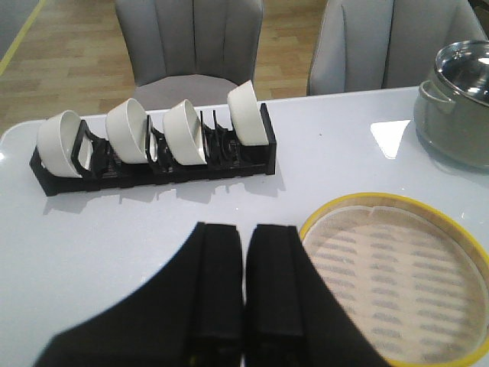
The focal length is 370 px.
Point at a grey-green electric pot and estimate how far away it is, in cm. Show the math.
Position in the image: (452, 101)
Edges: (451, 44), (451, 157)
Apparent size = 157 - 44 = 113 px
Actual size ≈ 21.0 cm
Distance from the camera = focal length * actual size / apparent size = 370 * 21.0 / 113 = 68.8 cm
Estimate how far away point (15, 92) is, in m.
2.323
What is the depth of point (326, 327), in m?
0.073
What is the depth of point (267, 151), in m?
0.666
